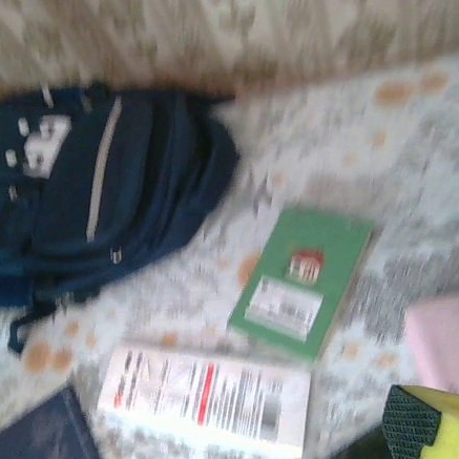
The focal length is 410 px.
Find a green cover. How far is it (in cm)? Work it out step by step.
Location: (292, 296)
Edges: (270, 342), (329, 213)
Apparent size = √((329 - 270)² + (342 - 213)²) = 142 px
Real size ≈ 14.3 cm
Distance from the camera = focal length × real size / apparent size = 410 × 14.3 / 142 = 41.3 cm
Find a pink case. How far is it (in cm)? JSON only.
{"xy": [458, 335], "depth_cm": 29.9}
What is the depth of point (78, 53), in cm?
60.6
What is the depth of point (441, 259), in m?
0.36
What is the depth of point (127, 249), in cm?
47.5
